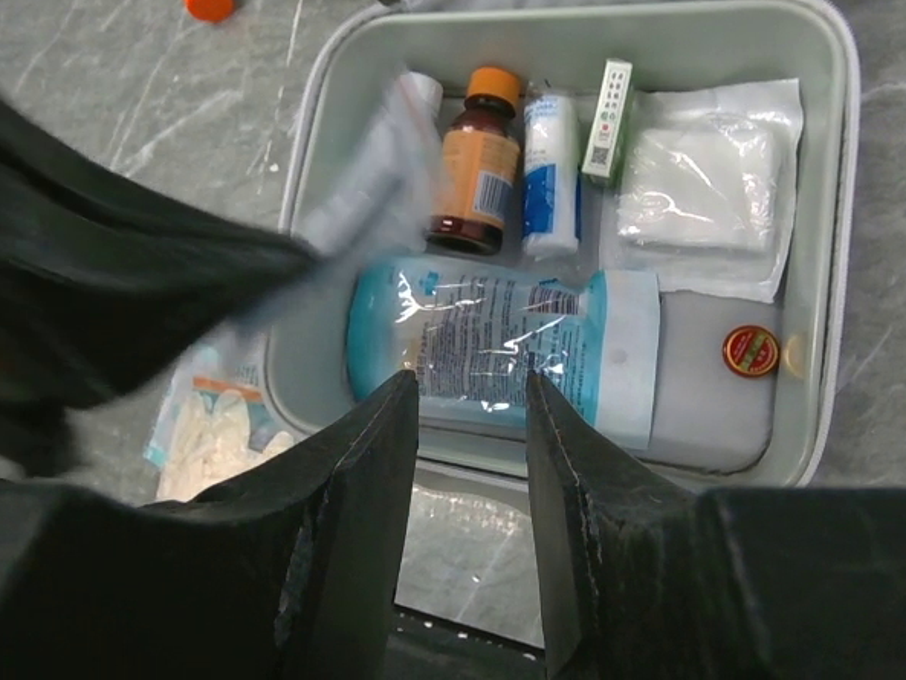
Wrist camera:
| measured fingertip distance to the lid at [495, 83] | 23.1cm |
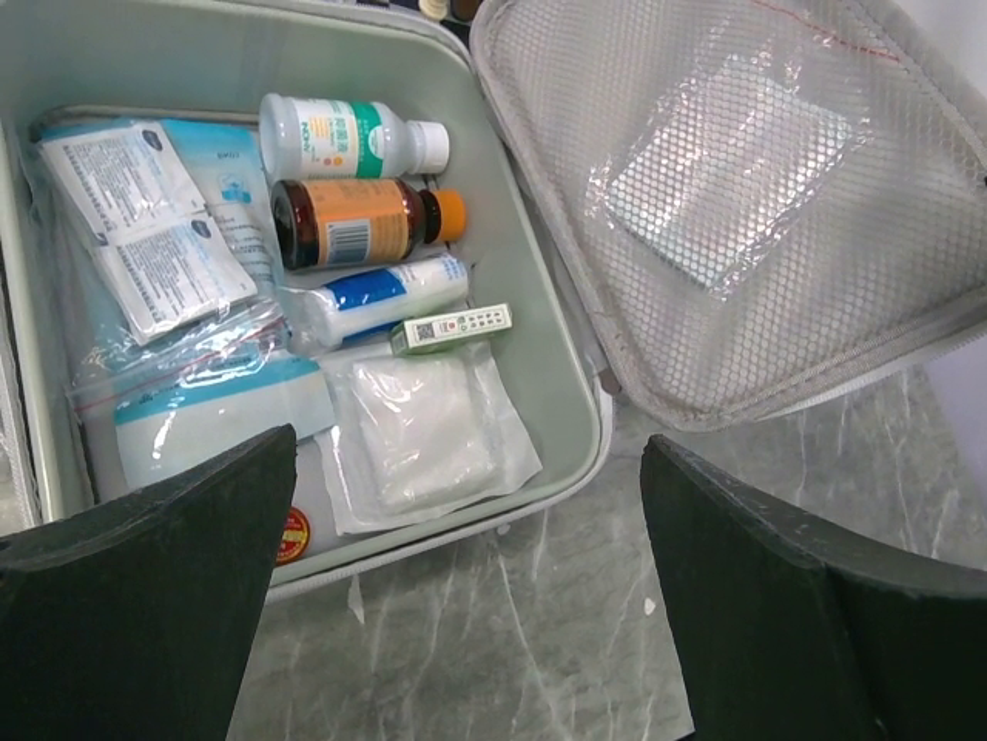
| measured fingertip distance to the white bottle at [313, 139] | 22.0cm |
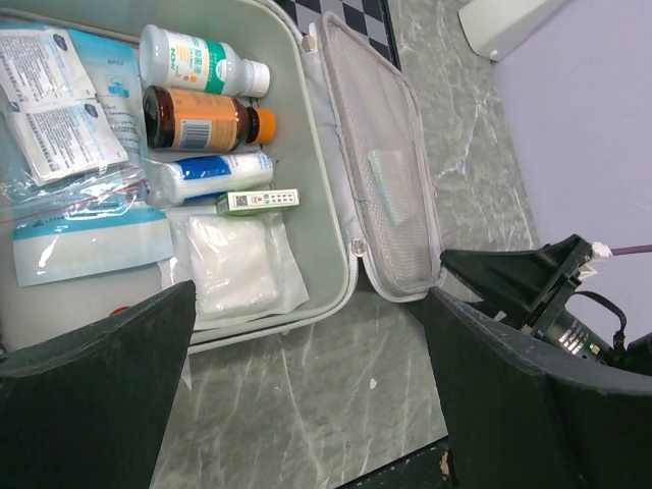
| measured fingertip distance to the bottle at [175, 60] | 23.1cm |
